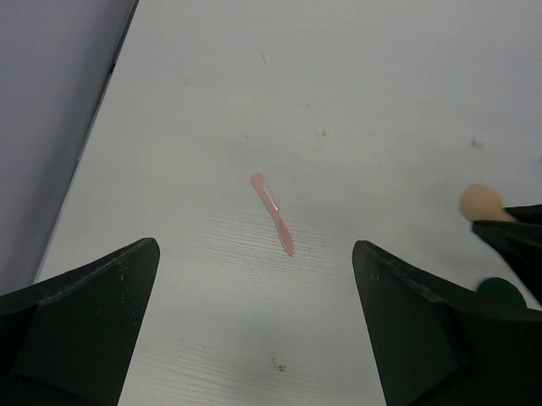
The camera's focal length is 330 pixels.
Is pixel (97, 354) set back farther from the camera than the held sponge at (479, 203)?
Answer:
no
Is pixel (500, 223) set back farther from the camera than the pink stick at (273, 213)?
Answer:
no
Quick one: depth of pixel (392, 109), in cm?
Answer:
42.1 cm
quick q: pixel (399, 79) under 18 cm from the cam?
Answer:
no
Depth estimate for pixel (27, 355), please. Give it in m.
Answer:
0.069 m
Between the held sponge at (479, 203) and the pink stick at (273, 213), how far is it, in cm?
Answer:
20.4 cm
